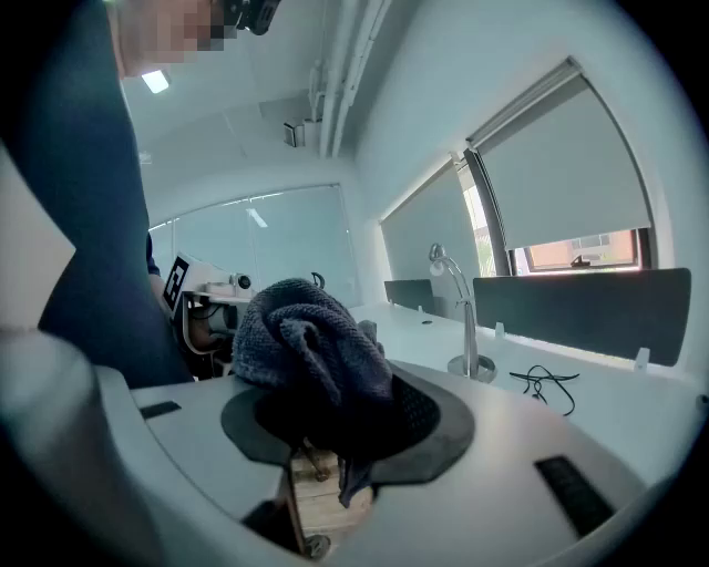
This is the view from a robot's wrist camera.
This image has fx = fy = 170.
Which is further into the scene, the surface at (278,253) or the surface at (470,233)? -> surface at (278,253)
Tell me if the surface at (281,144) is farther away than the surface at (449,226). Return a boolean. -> true
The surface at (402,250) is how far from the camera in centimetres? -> 165.5
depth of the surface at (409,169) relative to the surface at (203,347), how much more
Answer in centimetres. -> 96.9
